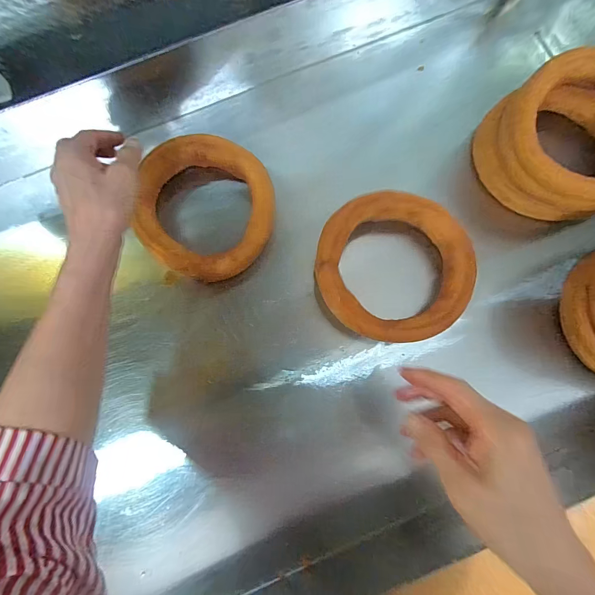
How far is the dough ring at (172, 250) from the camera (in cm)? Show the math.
Opposite edges: (205, 134), (205, 282)
Physical size ≈ 18.8 cm
Apparent size = 282 - 134 = 148 px
Focal length ≈ 330 px
Distance from the camera = focal length * physical size / apparent size = 330 * 18.8 / 148 = 41.9 cm
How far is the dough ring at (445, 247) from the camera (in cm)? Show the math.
Opposite edges: (314, 266), (476, 266)
Physical size ≈ 19.2 cm
Apparent size = 476 - 314 = 162 px
Distance from the camera = focal length * physical size / apparent size = 330 * 19.2 / 162 = 39.1 cm
